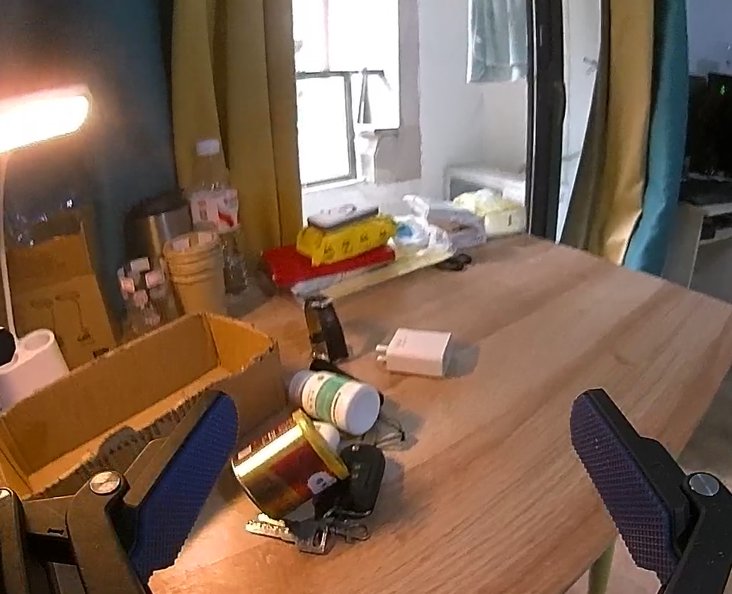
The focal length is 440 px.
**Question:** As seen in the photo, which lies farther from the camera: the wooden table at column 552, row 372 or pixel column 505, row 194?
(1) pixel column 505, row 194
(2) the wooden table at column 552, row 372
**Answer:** 1

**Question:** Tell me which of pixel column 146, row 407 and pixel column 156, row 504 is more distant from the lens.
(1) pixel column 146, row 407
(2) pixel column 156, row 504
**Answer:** 1

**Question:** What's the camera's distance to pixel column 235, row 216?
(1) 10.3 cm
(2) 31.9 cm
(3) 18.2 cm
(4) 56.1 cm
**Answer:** 4

